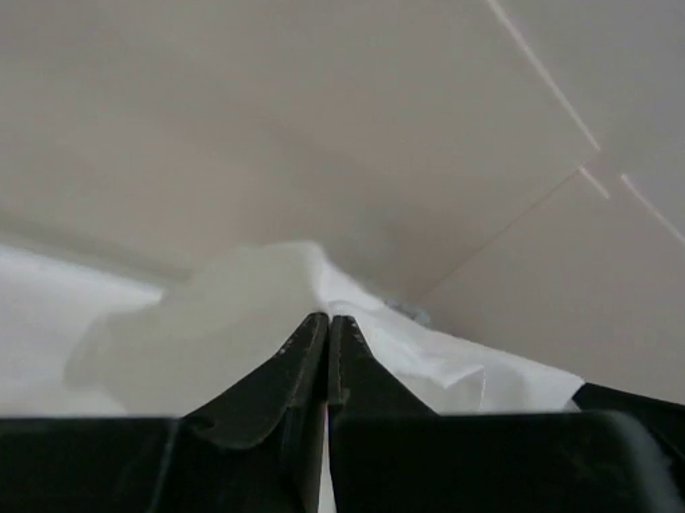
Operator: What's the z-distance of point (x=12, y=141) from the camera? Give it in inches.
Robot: 20.1 in
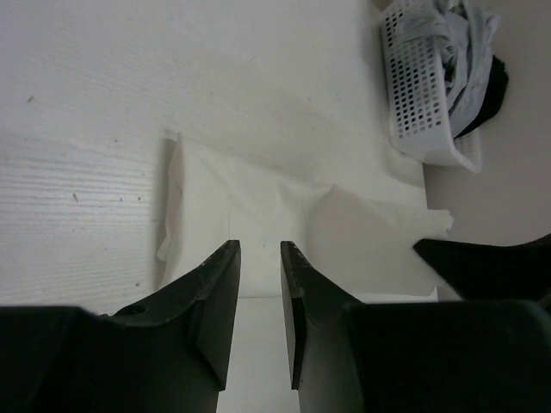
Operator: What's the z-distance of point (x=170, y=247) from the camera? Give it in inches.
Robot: 10.2 in
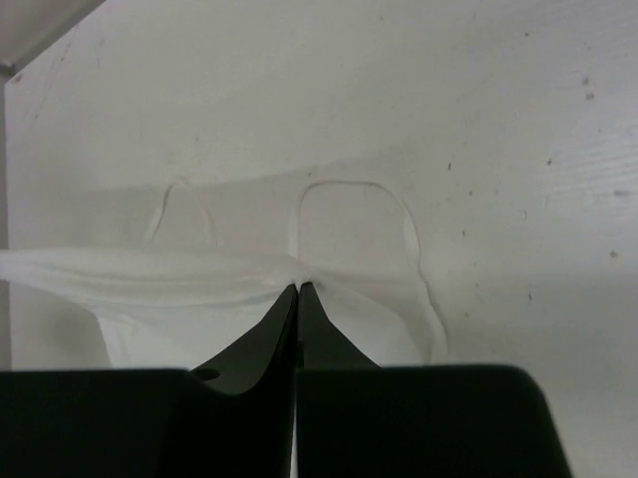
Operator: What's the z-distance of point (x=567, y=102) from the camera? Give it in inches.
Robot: 8.5 in
